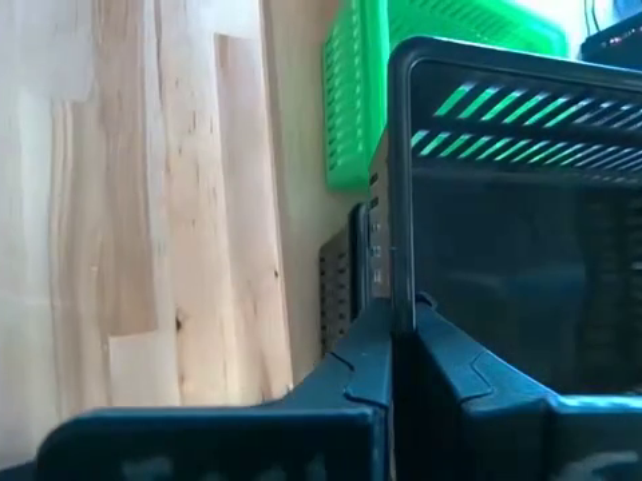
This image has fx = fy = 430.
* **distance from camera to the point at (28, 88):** 31.0 centimetres
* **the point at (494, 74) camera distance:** 11.0 centimetres
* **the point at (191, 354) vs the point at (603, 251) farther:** The point at (191, 354)
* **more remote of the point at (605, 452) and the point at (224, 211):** The point at (224, 211)
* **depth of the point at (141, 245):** 33.8 centimetres
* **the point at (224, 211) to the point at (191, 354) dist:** 11.9 centimetres
